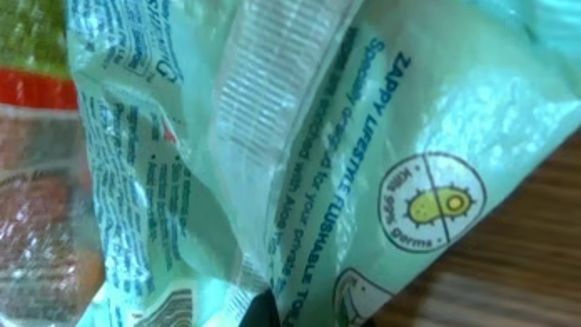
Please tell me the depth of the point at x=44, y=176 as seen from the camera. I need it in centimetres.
It's roughly 11.8 cm from the lens.
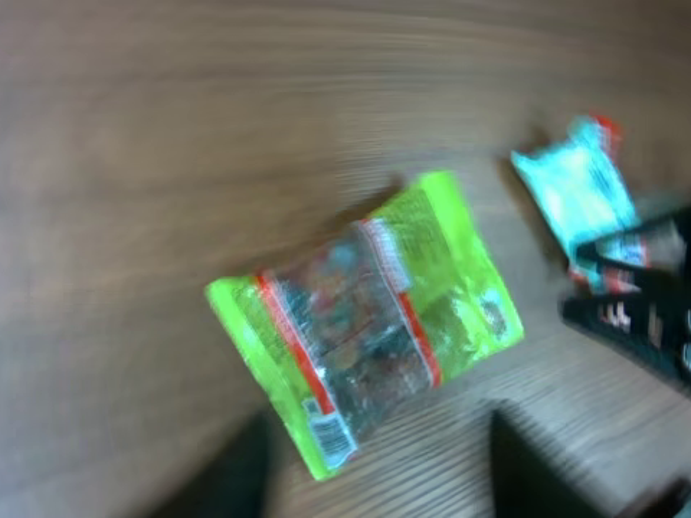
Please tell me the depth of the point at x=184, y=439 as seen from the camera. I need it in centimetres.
It's roughly 26.7 cm from the lens.
